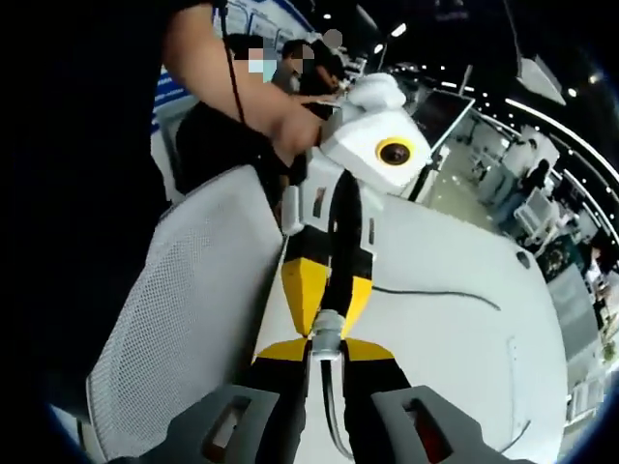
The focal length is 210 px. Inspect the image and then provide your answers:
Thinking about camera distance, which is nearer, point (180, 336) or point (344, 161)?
point (344, 161)

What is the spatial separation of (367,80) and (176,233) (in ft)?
0.79

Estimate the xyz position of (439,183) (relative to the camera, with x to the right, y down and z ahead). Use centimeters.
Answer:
(189.1, -89.5, 271.9)

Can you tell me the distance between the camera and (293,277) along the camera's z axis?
12.1 cm

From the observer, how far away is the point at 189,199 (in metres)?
0.21

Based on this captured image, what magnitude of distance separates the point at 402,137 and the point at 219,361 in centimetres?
32.0

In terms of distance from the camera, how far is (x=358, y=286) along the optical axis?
0.14m

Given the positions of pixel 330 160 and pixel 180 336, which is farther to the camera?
pixel 180 336

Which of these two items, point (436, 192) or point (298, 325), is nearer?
point (298, 325)

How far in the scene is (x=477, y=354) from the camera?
27.7cm

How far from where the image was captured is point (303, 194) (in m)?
0.13

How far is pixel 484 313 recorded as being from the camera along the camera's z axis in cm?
34.8

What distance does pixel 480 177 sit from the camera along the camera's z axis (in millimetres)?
3097

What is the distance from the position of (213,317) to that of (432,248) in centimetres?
49.5

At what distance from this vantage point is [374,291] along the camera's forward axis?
13.78 inches

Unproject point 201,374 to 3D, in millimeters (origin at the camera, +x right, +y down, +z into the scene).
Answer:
(-146, 168, 182)

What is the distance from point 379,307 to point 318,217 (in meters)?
0.26
